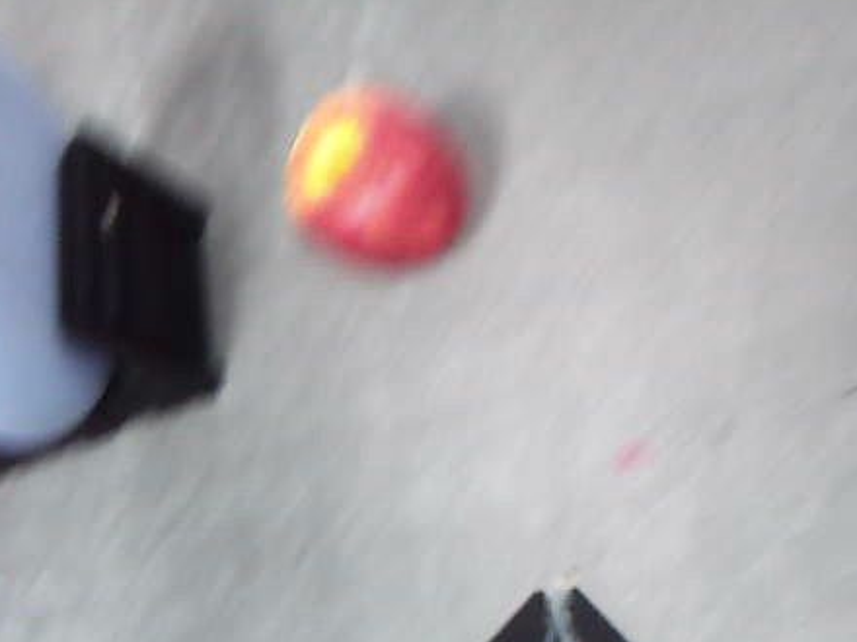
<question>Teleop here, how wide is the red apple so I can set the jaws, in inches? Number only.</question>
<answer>3.1</answer>
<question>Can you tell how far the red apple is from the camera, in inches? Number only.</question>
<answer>14.1</answer>
